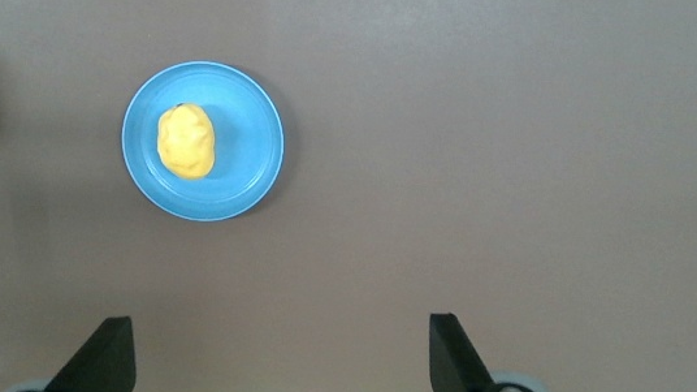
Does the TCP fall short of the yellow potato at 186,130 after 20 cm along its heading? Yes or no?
yes
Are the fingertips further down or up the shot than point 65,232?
down
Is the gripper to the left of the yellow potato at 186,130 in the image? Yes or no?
no
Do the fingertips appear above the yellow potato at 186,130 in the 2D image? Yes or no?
no
